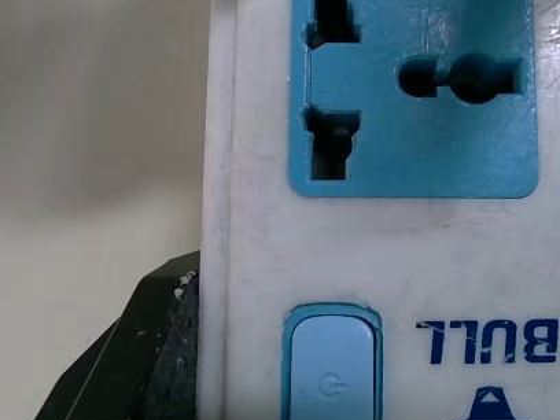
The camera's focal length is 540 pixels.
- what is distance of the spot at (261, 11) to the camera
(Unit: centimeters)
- Around 8 cm.
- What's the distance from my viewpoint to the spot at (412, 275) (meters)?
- Around 0.07 m.
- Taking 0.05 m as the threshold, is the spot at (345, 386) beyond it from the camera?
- Yes.
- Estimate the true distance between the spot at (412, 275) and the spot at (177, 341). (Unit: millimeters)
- Around 32 mm.
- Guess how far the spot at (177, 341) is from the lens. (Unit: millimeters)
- Around 72 mm.
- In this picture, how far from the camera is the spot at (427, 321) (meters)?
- Around 0.07 m.
